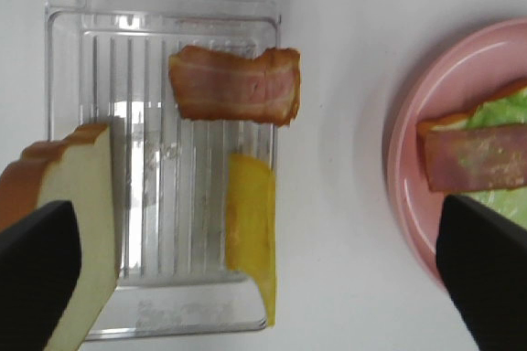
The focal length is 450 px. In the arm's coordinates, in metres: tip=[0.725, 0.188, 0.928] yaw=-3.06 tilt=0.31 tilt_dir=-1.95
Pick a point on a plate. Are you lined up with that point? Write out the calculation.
Plate: at (508, 51)
Going straight down, the gripper lands at: (213, 132)
Offset right in the image ≈ 0.216 m
Offset up in the image ≈ 0.061 m
Image right, in the arm's axes = (cos(yaw), sin(yaw)) = (cos(-3.06), sin(-3.06)) = (-0.997, -0.082)
Image up, in the arm's axes = (-sin(yaw), cos(yaw)) = (0.082, -0.997)
Move = offset right * image right + offset up * image up = 0.216 * (-0.997, -0.082) + 0.061 * (0.082, -0.997) = (-0.210, -0.079) m
Target = tip + move = (0.725, 0.188) + (-0.210, -0.079) = (0.515, 0.109) m
Length of the move = sqrt((-0.210)^2 + (-0.079)^2) = 0.224 m
Lined up (within 0.02 m)? 0.224 >= 0.02, so no
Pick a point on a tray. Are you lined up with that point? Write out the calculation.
Tray: at (111, 42)
Going straight down, the gripper lands at: (213, 132)
Offset right in the image ≈ -0.068 m
Offset up in the image ≈ 0.061 m
Image right, in the arm's axes = (cos(yaw), sin(yaw)) = (cos(-3.06), sin(-3.06)) = (-0.997, -0.082)
Image up, in the arm's axes = (-sin(yaw), cos(yaw)) = (0.082, -0.997)
Move = offset right * image right + offset up * image up = -0.068 * (-0.997, -0.082) + 0.061 * (0.082, -0.997) = (0.073, -0.055) m
Target = tip + move = (0.725, 0.188) + (0.073, -0.055) = (0.798, 0.133) m
Length of the move = sqrt(0.073^2 + (-0.055)^2) = 0.091 m
Lined up (within 0.02 m)? 0.091 >= 0.02, so no
